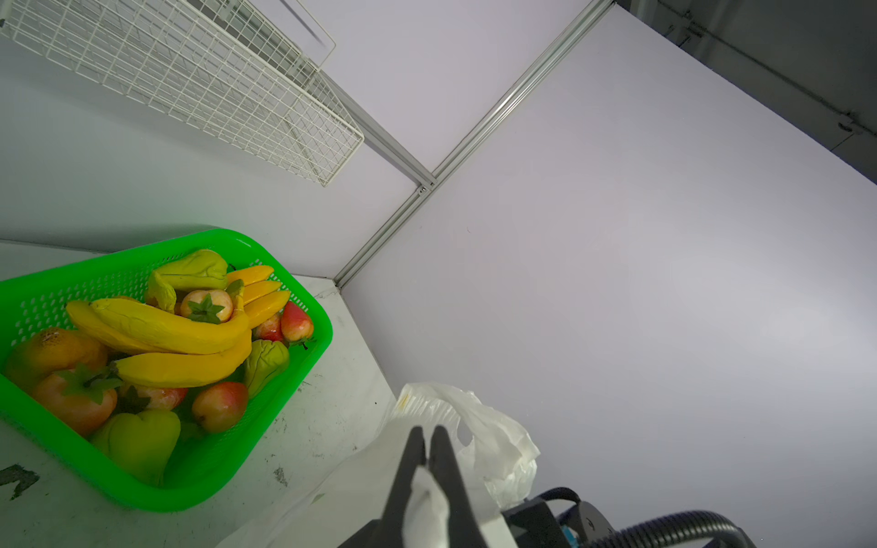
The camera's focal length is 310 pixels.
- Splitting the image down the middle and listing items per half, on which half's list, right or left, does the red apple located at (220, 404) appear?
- left
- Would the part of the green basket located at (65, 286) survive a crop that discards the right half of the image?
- yes
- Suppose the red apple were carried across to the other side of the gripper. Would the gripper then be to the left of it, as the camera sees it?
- yes
